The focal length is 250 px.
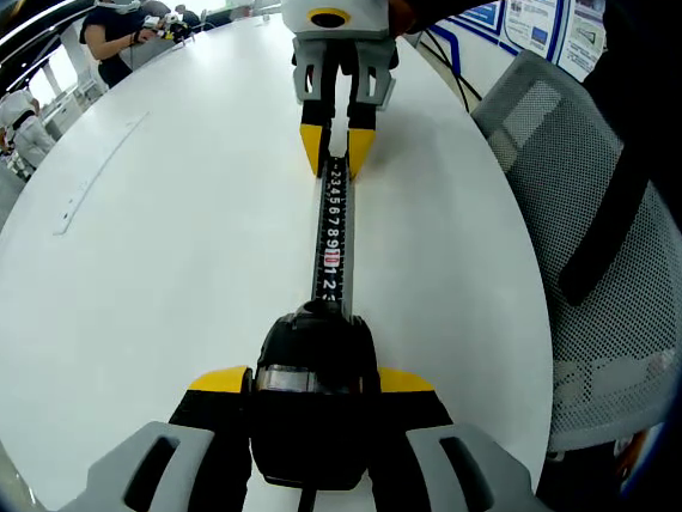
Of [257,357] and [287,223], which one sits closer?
[257,357]

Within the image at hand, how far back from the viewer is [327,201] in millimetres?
210

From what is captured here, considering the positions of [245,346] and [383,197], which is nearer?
[245,346]

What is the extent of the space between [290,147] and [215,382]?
0.243 meters

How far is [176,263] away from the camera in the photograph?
18.7 cm

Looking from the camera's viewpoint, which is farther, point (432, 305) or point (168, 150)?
point (168, 150)

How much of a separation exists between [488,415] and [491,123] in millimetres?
364

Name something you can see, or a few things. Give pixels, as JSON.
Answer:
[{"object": "black tape measure case", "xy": [315, 396]}]

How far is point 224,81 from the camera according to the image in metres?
0.376

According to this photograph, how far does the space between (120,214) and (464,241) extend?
37.4cm

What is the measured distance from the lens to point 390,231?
208 mm

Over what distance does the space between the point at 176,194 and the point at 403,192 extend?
0.774 ft

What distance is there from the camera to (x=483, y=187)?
239 millimetres

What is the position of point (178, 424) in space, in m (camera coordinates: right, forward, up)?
(-0.051, 0.056, -0.056)

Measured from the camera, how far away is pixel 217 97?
0.338 metres

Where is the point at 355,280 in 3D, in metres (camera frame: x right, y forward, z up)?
(0.011, 0.187, -0.018)

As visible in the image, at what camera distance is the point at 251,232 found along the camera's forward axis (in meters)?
0.204

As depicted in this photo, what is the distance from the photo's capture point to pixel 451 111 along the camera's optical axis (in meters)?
0.314
